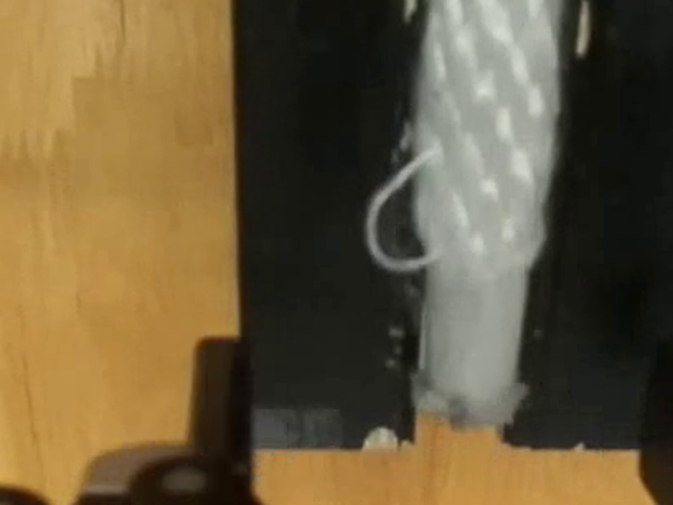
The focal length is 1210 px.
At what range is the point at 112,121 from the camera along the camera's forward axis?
0.746 ft

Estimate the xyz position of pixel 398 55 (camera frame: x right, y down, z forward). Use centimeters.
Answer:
(0.8, -2.7, 16.5)

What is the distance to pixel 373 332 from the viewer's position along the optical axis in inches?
7.17

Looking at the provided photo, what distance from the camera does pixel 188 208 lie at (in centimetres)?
23.6

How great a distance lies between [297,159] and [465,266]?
0.028 m

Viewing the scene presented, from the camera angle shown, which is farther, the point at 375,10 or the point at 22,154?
the point at 22,154

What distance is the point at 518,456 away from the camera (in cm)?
25.9

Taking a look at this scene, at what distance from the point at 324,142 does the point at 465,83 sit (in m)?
0.022

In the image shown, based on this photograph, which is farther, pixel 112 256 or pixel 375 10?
pixel 112 256

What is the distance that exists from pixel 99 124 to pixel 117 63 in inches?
0.50

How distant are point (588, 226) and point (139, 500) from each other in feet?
0.269

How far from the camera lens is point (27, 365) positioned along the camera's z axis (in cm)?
25.2

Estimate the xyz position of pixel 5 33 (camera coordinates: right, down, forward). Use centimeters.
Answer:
(-6.1, -4.0, 22.0)

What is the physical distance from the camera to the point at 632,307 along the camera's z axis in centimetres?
17.9

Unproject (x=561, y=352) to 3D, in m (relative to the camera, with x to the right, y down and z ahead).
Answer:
(0.033, 0.015, 0.183)

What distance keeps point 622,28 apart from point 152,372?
0.131m

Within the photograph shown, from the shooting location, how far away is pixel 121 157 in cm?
23.1

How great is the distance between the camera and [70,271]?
9.51 inches

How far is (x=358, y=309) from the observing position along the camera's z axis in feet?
0.591
